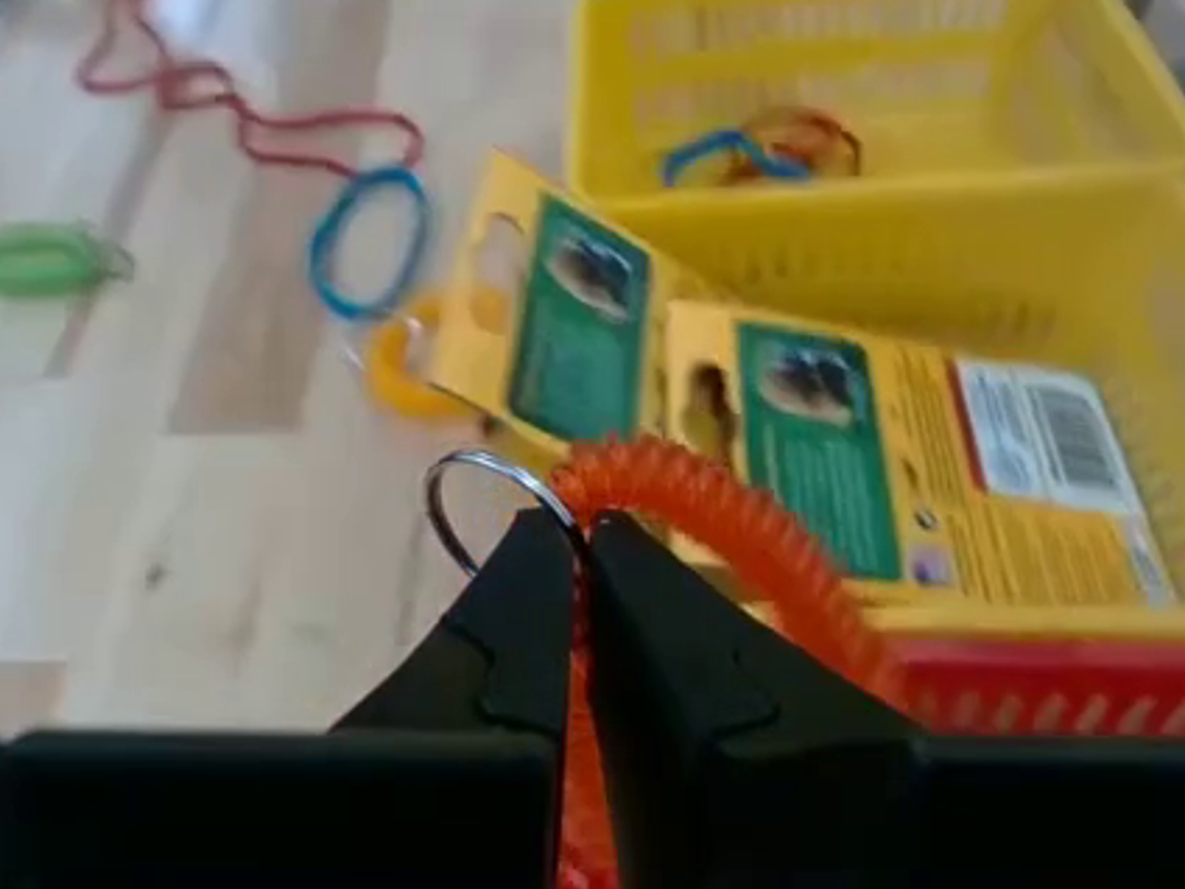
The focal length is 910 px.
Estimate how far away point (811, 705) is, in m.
0.061
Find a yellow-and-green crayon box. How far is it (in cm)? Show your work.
Position in the image: (940, 457)
Endpoints: (671, 427), (1148, 522)
Apparent size = sqrt((1148 - 671)^2 + (522 - 427)^2) = 486 px
Actual size ≈ 11.3 cm
Distance from the camera = focal length * actual size / apparent size = 910 * 11.3 / 486 = 21.2 cm
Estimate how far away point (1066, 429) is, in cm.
21.9
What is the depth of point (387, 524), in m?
0.256
